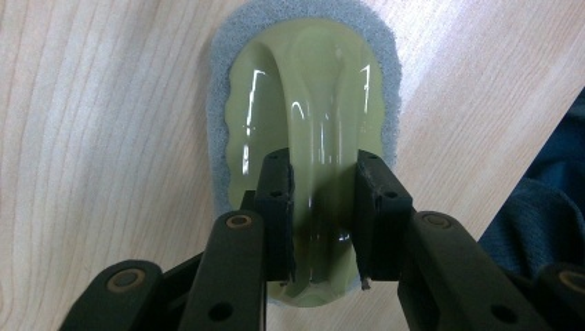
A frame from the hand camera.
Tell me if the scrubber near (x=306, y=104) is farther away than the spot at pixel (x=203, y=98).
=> no
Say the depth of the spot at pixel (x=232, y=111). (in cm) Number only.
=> 11.5
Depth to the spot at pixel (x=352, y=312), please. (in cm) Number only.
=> 17.5
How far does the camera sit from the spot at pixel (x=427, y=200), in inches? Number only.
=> 6.3
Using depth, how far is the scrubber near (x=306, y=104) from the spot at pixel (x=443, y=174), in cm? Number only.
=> 10.2
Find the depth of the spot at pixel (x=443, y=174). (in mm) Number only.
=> 157
